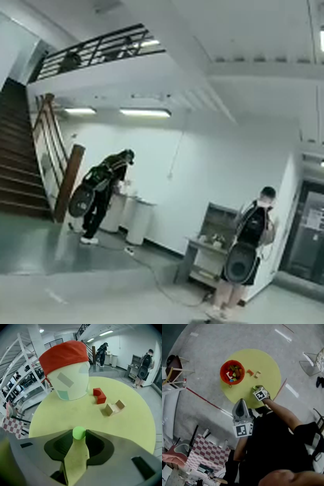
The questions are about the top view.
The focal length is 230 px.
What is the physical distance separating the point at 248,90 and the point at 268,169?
1.139 meters

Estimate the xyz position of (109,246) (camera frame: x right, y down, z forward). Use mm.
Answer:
(-725, 1112, 3012)

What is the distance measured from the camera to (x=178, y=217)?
3726mm

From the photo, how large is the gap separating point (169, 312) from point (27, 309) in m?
1.390

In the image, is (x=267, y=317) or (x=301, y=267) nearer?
(x=267, y=317)

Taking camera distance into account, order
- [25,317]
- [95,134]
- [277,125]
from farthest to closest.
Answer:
[95,134] → [277,125] → [25,317]

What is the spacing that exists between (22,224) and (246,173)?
3.129 m

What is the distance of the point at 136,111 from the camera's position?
432.3 centimetres

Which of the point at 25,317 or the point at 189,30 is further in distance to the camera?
the point at 189,30

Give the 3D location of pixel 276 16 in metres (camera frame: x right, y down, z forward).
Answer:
(0.889, -1.259, 1.720)

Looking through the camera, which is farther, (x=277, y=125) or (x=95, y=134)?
(x=95, y=134)

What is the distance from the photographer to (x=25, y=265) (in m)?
1.681

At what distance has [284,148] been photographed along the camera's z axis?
3154 millimetres

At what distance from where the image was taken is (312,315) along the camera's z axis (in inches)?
107.96

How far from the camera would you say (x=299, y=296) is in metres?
3.615

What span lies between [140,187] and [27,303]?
9.687ft

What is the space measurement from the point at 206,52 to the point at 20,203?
325.2 centimetres

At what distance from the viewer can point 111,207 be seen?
4.078m

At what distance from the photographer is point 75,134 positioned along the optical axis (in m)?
6.043

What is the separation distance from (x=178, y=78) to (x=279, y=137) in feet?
5.524

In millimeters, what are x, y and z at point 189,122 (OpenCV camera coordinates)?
(477, -722, 4245)

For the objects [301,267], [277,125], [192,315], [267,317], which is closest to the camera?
[192,315]

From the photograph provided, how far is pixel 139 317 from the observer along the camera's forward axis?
1.918 m
